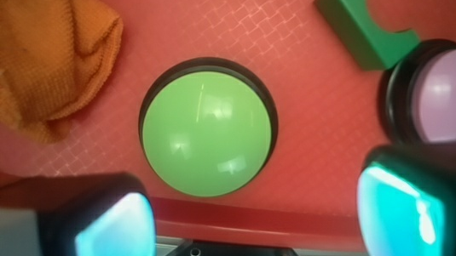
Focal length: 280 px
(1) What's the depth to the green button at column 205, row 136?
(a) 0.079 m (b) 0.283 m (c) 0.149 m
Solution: (c) 0.149 m
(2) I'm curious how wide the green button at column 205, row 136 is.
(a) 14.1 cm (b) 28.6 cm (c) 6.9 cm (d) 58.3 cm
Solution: (c) 6.9 cm
